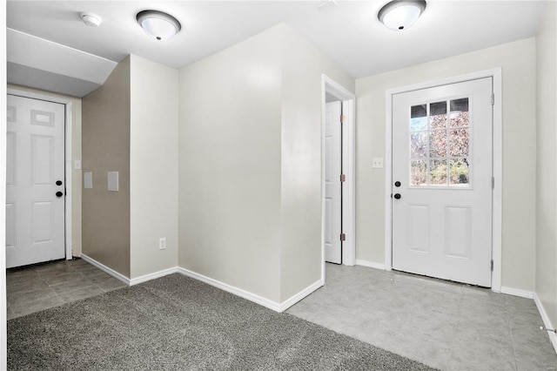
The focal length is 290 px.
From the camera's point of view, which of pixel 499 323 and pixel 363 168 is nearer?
pixel 499 323

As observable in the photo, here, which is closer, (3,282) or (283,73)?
(3,282)

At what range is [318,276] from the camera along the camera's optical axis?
281 cm

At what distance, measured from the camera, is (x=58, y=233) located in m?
3.70

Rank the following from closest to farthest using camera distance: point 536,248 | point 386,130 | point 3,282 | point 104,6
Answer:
1. point 3,282
2. point 104,6
3. point 536,248
4. point 386,130

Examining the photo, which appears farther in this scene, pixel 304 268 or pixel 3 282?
pixel 304 268

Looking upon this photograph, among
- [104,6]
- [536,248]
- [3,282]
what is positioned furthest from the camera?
[536,248]

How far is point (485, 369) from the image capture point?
161 cm

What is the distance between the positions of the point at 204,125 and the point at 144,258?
149cm

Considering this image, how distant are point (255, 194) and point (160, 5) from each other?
1576 mm

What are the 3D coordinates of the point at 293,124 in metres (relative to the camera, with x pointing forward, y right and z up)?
(2.43, 0.13, 0.52)

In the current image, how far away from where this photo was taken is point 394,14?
2.04m

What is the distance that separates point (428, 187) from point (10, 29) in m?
4.08

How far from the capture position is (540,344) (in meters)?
1.84

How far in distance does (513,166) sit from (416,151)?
33.4 inches

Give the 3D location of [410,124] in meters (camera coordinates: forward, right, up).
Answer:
(3.17, 1.45, 0.68)

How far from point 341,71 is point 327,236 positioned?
77.9 inches

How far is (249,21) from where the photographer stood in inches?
89.5

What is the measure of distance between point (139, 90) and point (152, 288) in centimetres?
197

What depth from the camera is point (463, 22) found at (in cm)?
228

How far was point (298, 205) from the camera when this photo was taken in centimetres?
252

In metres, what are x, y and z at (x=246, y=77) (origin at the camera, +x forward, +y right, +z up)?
(2.55, -0.28, 0.95)

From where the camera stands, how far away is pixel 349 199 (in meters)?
3.48
